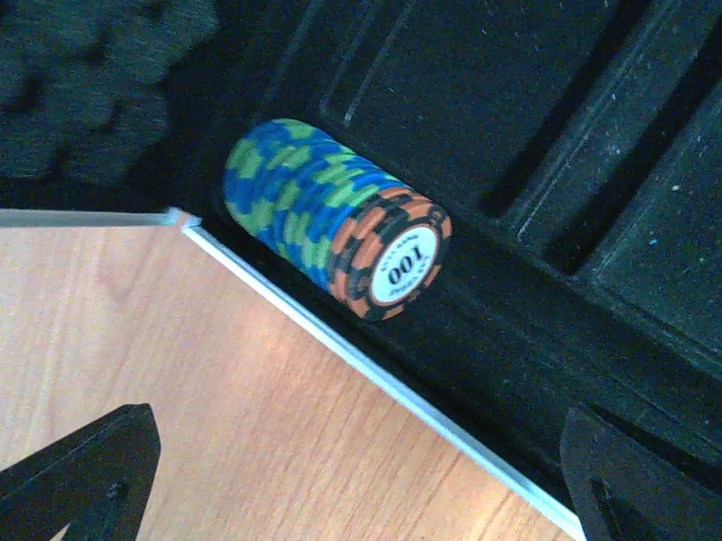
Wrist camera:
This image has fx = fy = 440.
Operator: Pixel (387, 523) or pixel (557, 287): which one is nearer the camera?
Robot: pixel (557, 287)
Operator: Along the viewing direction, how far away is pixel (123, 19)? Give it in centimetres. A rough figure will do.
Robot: 11 centimetres
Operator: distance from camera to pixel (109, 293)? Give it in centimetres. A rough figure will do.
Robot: 21 centimetres
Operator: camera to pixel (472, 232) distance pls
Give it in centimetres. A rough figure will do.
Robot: 13 centimetres
